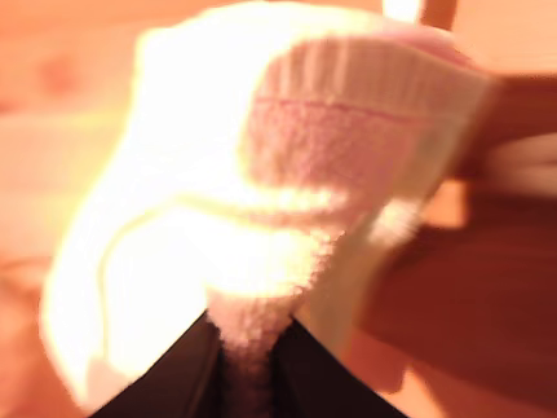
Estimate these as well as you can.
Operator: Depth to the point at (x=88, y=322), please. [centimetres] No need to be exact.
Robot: The point at (x=88, y=322) sits about 17 centimetres away.
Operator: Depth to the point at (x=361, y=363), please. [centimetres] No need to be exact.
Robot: The point at (x=361, y=363) sits about 26 centimetres away.
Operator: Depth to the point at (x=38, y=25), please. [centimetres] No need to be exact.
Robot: The point at (x=38, y=25) sits about 34 centimetres away.
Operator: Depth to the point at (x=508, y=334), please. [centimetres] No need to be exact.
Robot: The point at (x=508, y=334) sits about 23 centimetres away.
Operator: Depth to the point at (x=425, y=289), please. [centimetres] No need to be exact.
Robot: The point at (x=425, y=289) sits about 24 centimetres away.
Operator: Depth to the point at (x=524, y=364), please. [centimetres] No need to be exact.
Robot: The point at (x=524, y=364) sits about 23 centimetres away.
